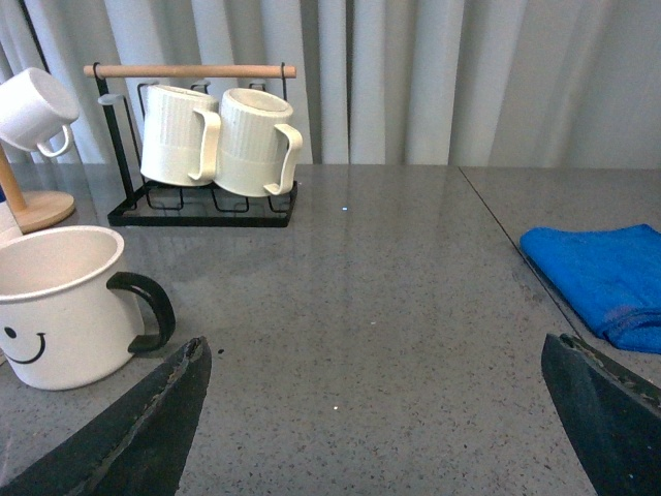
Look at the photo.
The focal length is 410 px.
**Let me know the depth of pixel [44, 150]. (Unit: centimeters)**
Maybe 48.8 centimetres.

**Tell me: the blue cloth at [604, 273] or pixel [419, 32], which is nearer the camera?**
Should be the blue cloth at [604, 273].

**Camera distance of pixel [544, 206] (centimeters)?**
The depth is 57.6 centimetres.

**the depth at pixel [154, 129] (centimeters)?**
Close to 44.1 centimetres.

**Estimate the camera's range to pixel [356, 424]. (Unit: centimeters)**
That's 26.8 centimetres.

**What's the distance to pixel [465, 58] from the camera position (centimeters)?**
The camera is 68.0 centimetres from pixel [465, 58].

